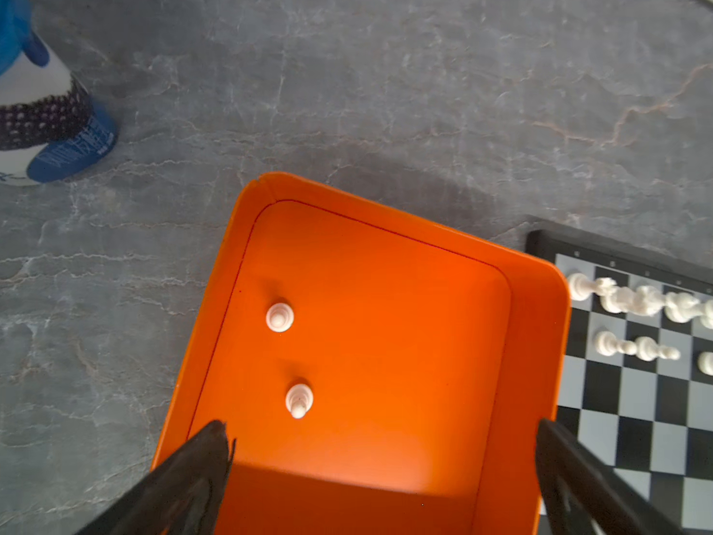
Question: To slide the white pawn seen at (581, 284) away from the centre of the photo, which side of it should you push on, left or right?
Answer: left

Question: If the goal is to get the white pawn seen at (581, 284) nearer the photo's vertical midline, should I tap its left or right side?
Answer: right

